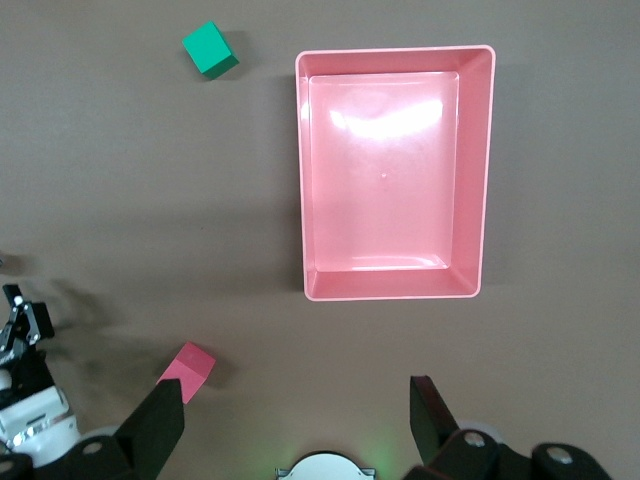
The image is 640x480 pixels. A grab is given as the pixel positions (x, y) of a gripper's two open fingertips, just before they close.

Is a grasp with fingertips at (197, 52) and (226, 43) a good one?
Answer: No

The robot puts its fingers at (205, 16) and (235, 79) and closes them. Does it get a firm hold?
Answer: Yes

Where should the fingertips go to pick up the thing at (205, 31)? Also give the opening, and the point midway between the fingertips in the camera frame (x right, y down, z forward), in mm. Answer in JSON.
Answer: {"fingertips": [[192, 66], [235, 39]], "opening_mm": 72, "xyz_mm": [-151, -263, 535]}

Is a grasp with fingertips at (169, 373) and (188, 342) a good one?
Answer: Yes

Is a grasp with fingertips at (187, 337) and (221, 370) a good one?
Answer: No

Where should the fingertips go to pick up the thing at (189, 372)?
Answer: [[181, 345], [205, 388]]

